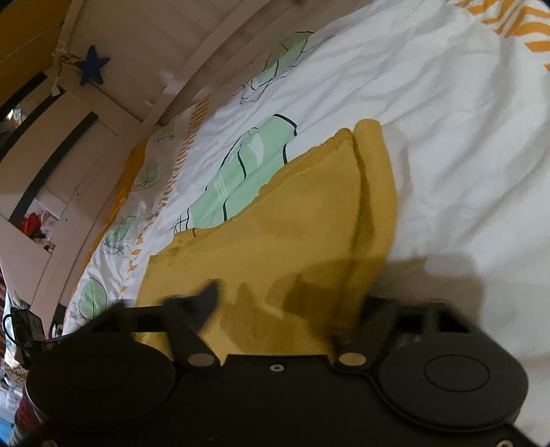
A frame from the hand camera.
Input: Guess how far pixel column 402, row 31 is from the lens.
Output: 226 mm
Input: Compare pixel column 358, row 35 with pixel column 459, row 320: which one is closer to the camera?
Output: pixel column 459, row 320
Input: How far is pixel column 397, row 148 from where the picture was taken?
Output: 148 mm
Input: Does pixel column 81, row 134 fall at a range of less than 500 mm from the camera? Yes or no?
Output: no
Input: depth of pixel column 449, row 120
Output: 125 mm
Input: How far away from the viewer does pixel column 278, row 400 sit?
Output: 44 mm
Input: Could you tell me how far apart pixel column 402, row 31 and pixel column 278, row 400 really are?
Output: 370 mm
